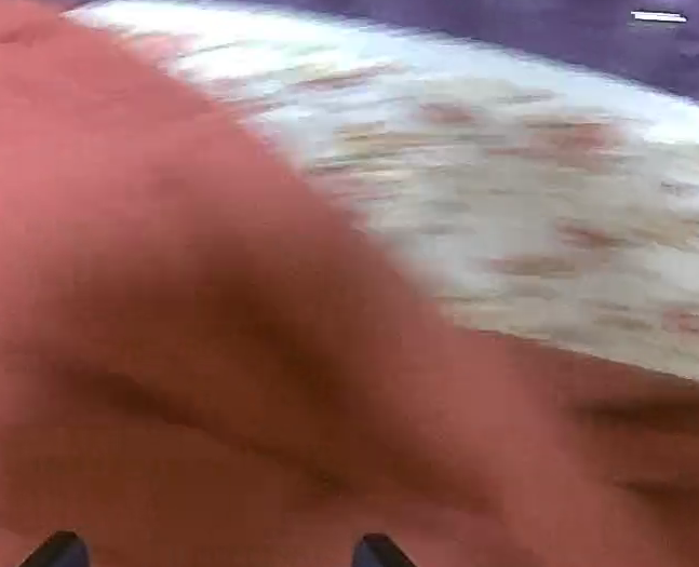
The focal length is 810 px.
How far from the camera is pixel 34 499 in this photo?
22.1 centimetres

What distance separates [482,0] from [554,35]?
54 mm

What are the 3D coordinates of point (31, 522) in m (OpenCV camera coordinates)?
(-0.093, 0.070, 0.215)

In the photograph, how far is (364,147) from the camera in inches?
16.12

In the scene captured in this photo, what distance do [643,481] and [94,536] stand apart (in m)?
0.184

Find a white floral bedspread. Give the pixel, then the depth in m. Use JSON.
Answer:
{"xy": [608, 188], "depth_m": 0.419}

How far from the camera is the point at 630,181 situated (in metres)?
0.429

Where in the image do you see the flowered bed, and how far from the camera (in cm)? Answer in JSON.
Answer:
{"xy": [662, 210], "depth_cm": 41.7}

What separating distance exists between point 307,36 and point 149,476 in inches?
13.22

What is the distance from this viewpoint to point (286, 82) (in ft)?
1.474

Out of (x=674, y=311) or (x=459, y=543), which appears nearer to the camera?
(x=459, y=543)

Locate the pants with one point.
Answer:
[122,339]

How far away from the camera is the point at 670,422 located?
275 millimetres

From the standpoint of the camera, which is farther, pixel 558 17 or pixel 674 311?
pixel 558 17

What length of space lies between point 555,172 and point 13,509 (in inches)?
12.56

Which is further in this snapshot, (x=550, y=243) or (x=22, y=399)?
(x=550, y=243)

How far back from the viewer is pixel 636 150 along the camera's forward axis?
456mm

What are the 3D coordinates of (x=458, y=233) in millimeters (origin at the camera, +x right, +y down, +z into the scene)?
(50, -23, 366)

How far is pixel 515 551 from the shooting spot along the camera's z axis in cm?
23.9

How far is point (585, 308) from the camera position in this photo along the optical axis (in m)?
0.343
